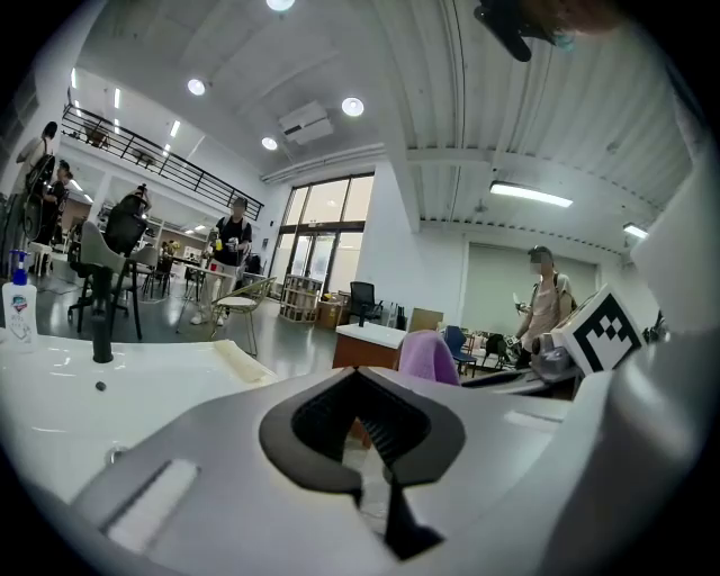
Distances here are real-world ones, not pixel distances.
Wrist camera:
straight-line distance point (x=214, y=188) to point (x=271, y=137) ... 2.5 m
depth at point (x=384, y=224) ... 3.8 m
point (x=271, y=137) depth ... 4.3 m
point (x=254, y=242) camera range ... 5.8 m
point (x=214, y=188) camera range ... 4.2 m
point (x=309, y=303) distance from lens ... 3.3 m
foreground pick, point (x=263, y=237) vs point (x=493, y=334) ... Point (x=493, y=334)
